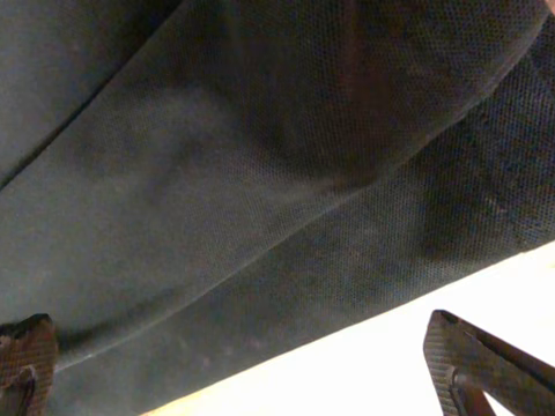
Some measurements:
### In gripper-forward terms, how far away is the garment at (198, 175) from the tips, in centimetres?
about 5.7 centimeters

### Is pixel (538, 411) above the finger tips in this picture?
no

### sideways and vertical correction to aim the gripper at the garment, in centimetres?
1.4 centimeters to the left; 2.5 centimeters up

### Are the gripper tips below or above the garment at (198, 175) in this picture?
below

